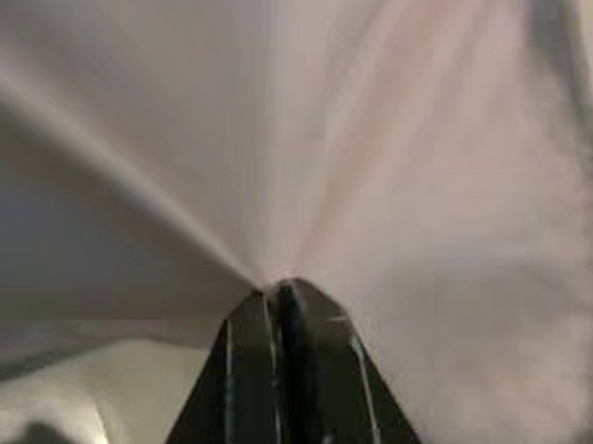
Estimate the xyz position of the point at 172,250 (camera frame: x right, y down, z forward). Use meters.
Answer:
(-0.020, 0.005, 0.108)

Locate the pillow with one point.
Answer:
(97, 50)

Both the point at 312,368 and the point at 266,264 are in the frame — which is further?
the point at 266,264

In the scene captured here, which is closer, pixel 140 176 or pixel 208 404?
pixel 208 404

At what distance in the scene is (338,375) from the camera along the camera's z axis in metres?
0.08

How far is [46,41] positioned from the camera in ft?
0.37

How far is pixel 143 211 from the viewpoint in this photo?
0.11 m

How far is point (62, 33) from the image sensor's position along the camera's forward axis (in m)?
0.11

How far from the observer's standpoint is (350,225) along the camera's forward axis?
0.426 feet

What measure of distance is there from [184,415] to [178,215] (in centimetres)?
3.8

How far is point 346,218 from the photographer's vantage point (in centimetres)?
13.0

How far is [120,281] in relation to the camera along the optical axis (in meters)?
0.11

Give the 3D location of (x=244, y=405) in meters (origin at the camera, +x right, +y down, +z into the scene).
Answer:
(-0.006, 0.020, 0.076)

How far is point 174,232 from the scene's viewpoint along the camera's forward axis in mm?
107

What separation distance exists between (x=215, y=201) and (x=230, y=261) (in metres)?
0.01

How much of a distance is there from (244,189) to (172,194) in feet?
0.04
